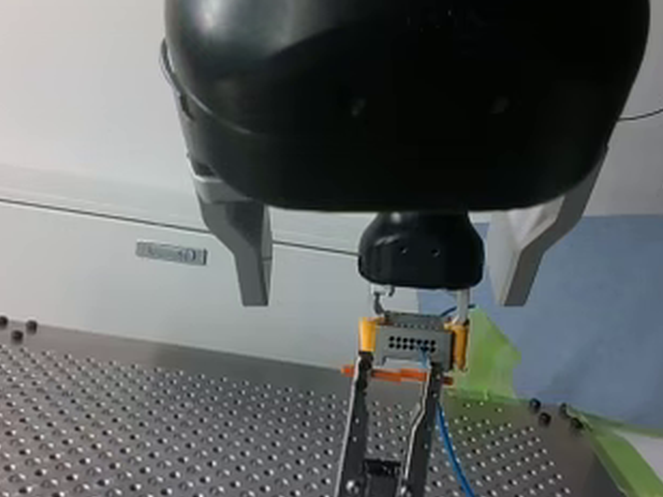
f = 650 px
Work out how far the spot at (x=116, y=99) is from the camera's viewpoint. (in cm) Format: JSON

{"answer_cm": 128.1}

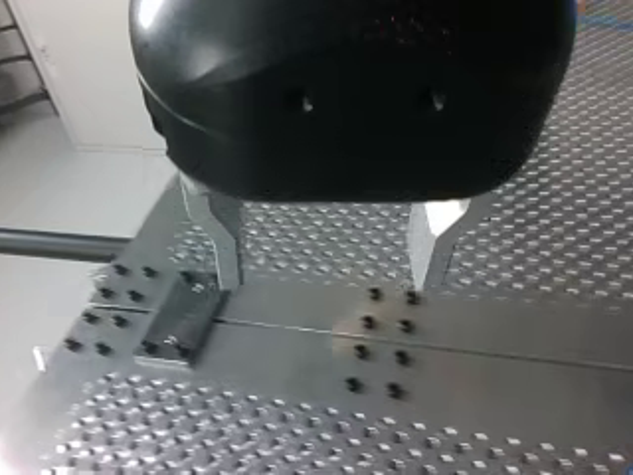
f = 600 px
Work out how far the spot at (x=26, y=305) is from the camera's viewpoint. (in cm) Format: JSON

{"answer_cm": 161.8}

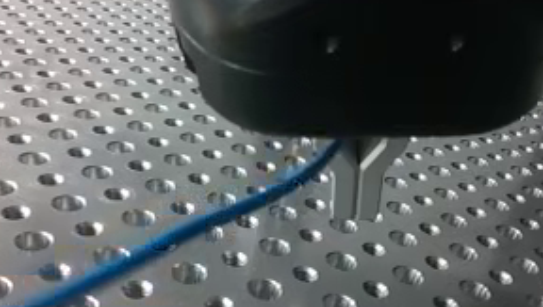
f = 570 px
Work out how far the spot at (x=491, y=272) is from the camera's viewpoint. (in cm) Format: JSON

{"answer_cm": 17.4}

